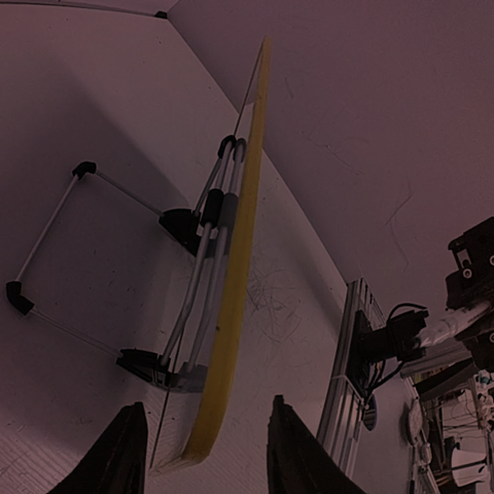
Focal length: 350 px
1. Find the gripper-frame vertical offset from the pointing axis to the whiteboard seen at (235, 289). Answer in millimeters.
39 mm up
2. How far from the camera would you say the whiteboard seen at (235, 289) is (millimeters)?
86 mm
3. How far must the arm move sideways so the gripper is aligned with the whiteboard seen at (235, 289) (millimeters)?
6 mm to the right
